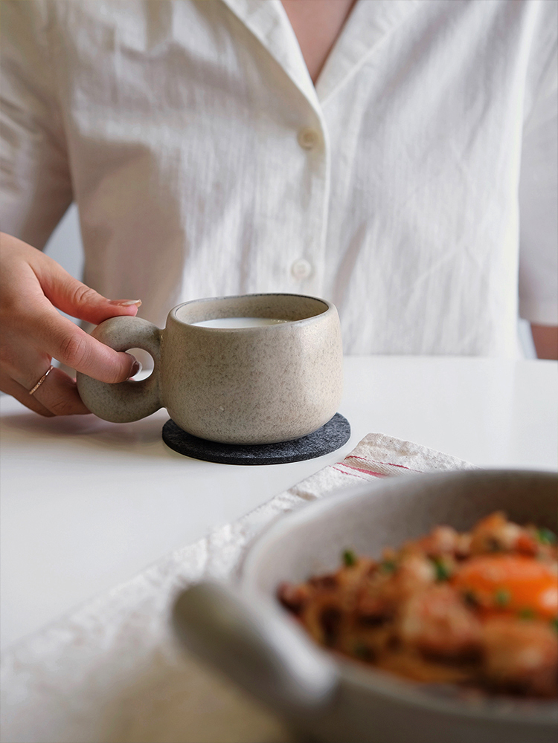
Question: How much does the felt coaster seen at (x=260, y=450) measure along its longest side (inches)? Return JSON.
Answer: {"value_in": 3.6}

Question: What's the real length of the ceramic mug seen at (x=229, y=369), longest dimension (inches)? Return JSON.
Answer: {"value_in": 5.1}

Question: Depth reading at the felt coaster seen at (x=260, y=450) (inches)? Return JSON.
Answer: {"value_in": 20.7}

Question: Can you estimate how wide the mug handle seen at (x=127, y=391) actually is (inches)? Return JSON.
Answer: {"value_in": 1.7}

